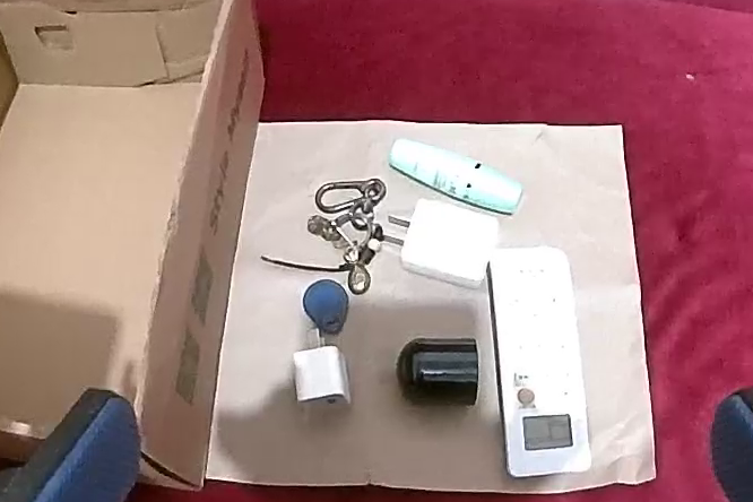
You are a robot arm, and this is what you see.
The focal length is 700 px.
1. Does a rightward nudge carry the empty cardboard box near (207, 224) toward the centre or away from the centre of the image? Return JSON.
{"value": "toward the centre"}
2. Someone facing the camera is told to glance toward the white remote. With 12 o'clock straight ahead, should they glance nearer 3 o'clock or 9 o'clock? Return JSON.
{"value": "9 o'clock"}
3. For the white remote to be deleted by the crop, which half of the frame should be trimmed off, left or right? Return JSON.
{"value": "right"}
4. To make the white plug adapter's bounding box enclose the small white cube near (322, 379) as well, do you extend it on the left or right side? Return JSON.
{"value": "left"}
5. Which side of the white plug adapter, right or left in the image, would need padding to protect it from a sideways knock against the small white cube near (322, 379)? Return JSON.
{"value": "left"}
